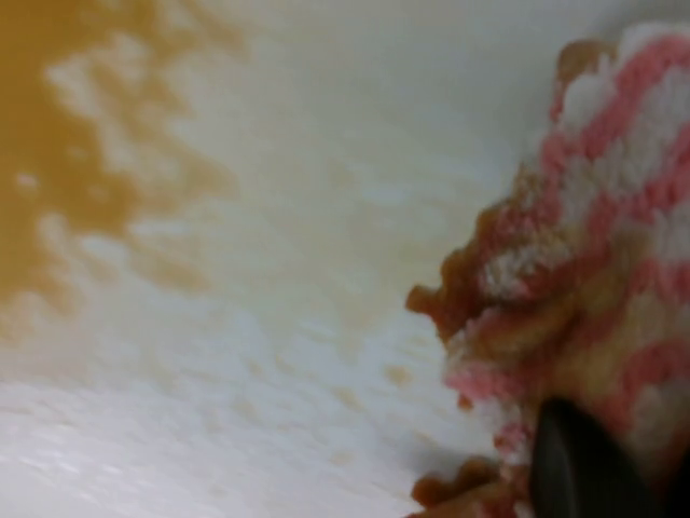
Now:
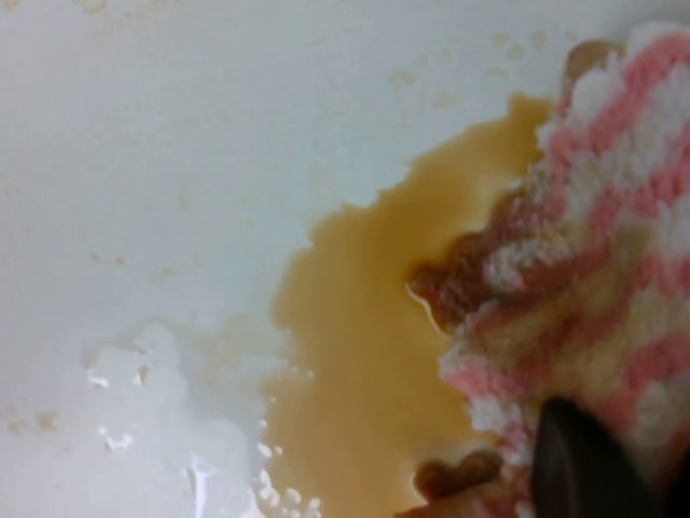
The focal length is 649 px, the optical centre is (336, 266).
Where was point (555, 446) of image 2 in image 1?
on the gripper
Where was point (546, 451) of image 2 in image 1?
on the gripper
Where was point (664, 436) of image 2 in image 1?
on the gripper
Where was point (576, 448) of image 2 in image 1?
on the gripper
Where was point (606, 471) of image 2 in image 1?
on the gripper
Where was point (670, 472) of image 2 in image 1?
on the gripper
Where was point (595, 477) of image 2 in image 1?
on the gripper
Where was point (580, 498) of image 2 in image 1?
on the gripper
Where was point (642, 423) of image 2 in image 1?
on the gripper
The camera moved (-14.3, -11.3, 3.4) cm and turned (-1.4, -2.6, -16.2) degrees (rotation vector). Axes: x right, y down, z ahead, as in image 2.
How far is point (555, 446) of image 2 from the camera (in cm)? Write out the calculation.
In image 1: it moves with the camera, so can't triangulate
Depth ≈ 10.1 cm
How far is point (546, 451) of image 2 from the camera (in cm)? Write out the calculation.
In image 1: it moves with the camera, so can't triangulate
Depth ≈ 10.9 cm
